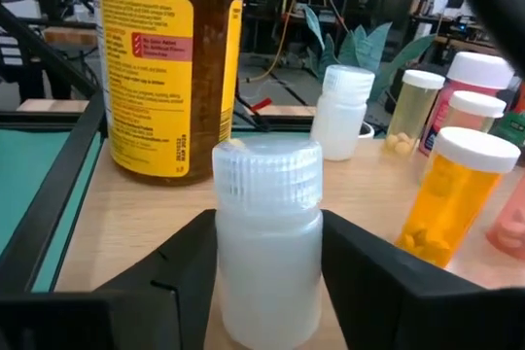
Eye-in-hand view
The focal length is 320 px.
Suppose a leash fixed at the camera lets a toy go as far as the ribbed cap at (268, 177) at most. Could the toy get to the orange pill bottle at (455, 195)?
no

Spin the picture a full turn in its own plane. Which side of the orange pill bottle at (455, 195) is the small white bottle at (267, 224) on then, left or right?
left

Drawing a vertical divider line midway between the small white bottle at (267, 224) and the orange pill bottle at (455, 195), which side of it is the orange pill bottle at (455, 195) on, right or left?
right

